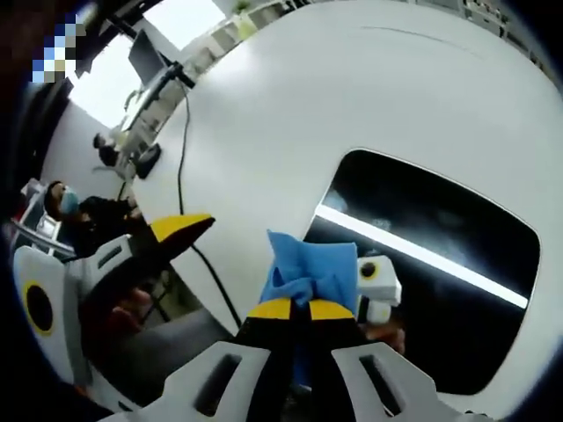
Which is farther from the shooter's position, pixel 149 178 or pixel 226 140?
pixel 149 178

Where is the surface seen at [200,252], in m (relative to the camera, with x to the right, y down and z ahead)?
(-0.105, 0.044, 0.194)

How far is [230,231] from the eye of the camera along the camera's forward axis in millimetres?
185

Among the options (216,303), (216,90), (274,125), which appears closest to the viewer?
(216,303)

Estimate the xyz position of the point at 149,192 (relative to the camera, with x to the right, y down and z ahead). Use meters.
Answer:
(-0.299, -0.048, 0.310)

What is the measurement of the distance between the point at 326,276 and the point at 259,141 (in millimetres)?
169

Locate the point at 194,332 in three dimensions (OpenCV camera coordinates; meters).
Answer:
(-0.093, 0.115, 0.136)

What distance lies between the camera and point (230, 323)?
15.6 cm

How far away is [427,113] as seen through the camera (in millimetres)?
134

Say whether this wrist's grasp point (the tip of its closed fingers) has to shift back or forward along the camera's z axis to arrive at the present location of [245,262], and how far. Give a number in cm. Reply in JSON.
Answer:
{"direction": "forward", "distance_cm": 4.0}

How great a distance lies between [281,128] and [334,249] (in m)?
0.153

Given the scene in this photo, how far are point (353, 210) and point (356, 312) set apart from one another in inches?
2.96

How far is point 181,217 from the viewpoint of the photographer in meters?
0.121

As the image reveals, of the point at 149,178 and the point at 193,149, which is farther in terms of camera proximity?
the point at 149,178

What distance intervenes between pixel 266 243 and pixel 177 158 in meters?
0.265

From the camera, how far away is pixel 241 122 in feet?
0.774

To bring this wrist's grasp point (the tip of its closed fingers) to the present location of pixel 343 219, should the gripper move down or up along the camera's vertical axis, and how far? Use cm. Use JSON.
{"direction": "up", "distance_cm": 5.2}

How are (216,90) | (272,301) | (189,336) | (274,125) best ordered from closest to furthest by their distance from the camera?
1. (272,301)
2. (189,336)
3. (274,125)
4. (216,90)

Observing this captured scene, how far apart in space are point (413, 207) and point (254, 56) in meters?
0.476

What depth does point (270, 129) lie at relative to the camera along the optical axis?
0.676ft

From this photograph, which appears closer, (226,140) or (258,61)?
(226,140)

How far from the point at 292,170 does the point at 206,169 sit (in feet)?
0.445

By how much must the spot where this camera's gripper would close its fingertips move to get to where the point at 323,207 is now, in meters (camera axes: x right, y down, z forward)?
(0.015, -0.061, 0.020)

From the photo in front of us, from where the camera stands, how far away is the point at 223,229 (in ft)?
0.621

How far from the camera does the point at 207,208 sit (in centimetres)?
21.0

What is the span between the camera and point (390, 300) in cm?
10.3

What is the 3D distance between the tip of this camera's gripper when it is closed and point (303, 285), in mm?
28
